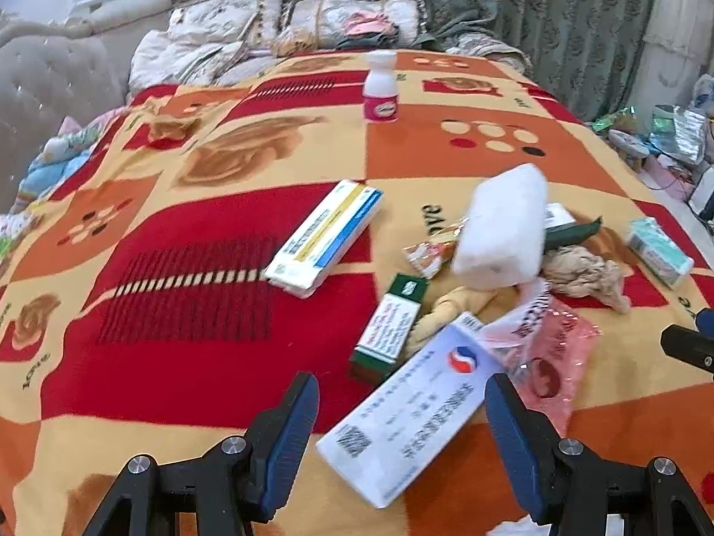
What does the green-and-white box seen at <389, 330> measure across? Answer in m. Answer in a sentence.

For the green-and-white box seen at <389, 330>, the width is 0.025 m.

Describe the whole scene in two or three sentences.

Several small boxes, a white block, and some wrappers and other small items lie on a red, orange and cream patterned blanket spread over a bed. A white bottle with a pink label stands farther back, and there are piles of fabric at the far end. Dark gripper fingers reach in from the bottom of the view.

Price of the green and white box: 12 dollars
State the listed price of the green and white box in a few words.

12 dollars

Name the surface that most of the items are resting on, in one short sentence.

They are resting on a bed covered with a patterned blanket.

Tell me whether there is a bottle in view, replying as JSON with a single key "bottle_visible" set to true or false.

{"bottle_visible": true}

